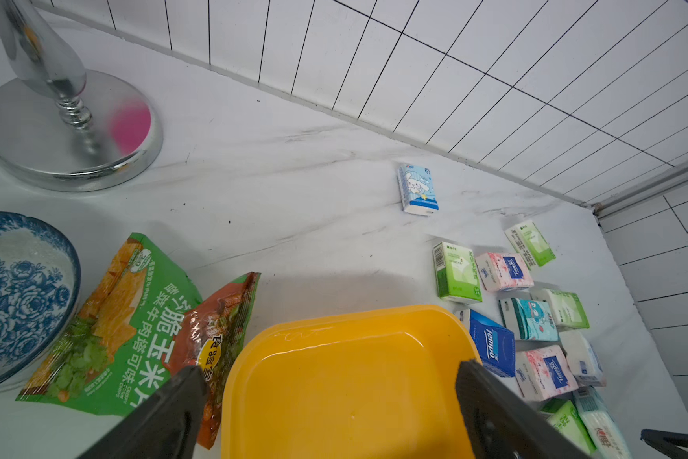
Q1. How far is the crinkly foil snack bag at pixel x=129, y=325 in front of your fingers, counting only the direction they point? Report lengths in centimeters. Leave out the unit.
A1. 7.9

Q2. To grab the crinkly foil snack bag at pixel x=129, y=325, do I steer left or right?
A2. left

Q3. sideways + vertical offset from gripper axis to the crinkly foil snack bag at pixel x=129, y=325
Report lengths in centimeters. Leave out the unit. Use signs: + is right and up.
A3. (-14.2, -6.1)

